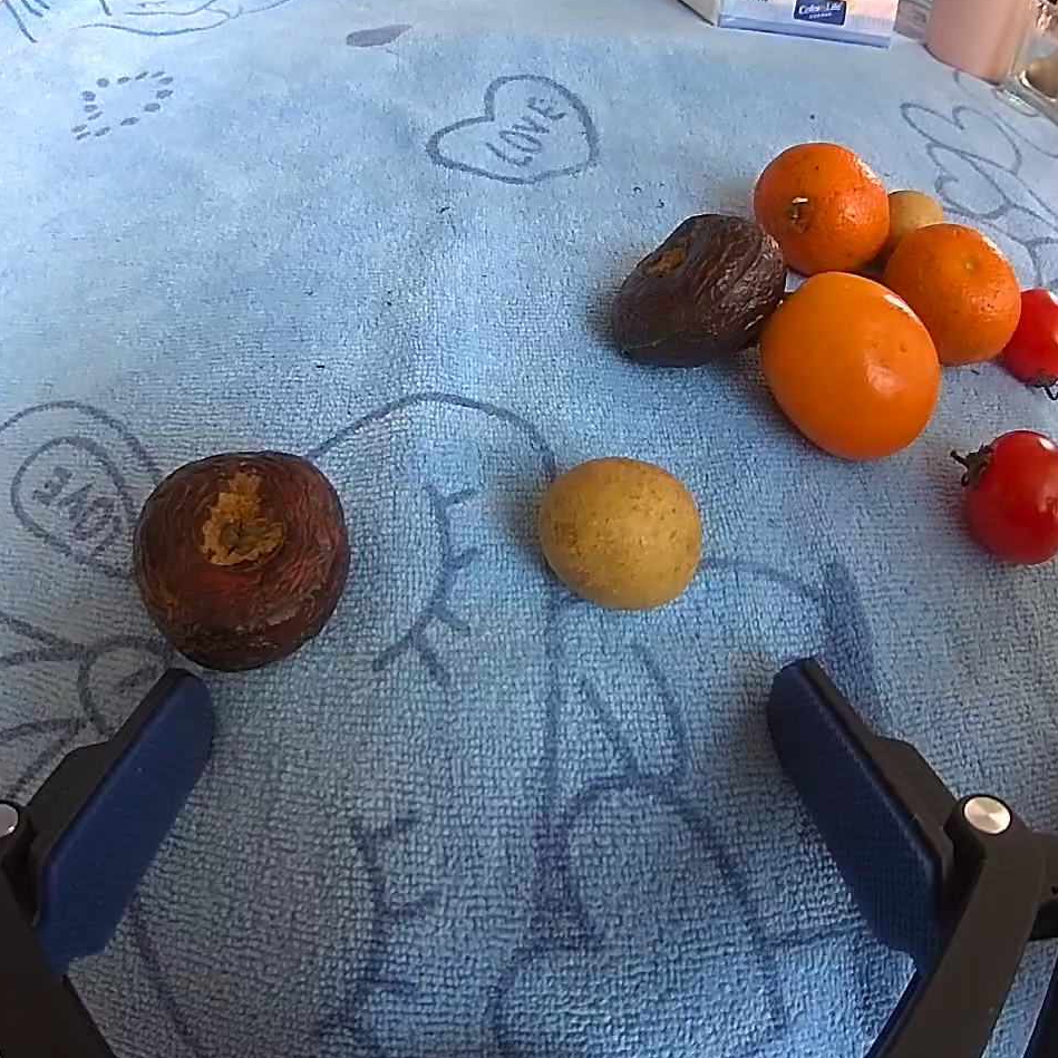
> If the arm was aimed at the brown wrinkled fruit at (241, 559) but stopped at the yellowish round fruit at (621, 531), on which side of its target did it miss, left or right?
right
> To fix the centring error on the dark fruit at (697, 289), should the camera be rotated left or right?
right
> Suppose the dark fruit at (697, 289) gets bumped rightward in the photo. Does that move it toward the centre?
no
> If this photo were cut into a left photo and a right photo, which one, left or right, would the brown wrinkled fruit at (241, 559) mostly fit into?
left
